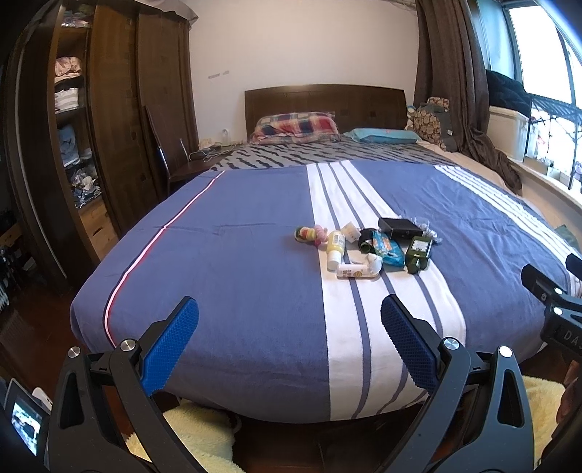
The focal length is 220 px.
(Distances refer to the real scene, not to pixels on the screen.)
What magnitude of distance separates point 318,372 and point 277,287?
146 millimetres

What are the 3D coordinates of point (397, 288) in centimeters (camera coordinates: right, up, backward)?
(15.9, -8.1, -30.3)

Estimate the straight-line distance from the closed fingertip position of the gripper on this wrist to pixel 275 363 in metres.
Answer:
0.17

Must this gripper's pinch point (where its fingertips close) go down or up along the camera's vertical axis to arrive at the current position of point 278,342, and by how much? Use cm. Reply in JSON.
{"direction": "down", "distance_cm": 10.2}

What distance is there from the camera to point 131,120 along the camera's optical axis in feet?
3.59

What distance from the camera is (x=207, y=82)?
5.630ft

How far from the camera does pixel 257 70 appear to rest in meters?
1.66

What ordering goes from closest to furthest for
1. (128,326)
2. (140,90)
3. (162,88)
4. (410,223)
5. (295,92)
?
(128,326) < (410,223) < (140,90) < (162,88) < (295,92)

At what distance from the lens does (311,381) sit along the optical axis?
236 millimetres

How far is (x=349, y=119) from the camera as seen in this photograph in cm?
176.9

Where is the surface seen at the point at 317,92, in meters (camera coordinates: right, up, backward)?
(0.231, 1.261, -1.694)

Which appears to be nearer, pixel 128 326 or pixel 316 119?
pixel 128 326

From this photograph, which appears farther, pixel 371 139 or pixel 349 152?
pixel 371 139

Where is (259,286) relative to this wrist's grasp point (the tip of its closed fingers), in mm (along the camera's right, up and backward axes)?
(-50, -47, -212)

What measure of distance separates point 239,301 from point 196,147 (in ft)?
7.01

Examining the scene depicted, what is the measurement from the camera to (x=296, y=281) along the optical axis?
0.35 m

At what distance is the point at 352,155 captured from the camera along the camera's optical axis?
1115mm

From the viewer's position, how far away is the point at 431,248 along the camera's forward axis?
1.219 ft

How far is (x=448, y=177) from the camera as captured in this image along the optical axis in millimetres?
794

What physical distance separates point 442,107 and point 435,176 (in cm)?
113.8

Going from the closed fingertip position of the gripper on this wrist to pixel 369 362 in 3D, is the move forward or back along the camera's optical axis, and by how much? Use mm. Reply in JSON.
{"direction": "forward", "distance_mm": 101}

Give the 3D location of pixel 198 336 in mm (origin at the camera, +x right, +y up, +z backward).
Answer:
(-129, -142, -269)

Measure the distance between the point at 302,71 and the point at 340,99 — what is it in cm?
44.2

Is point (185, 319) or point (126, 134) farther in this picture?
point (126, 134)

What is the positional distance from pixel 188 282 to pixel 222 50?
7.408 ft

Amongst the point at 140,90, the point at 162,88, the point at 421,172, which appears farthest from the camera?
the point at 162,88

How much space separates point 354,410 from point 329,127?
1644mm
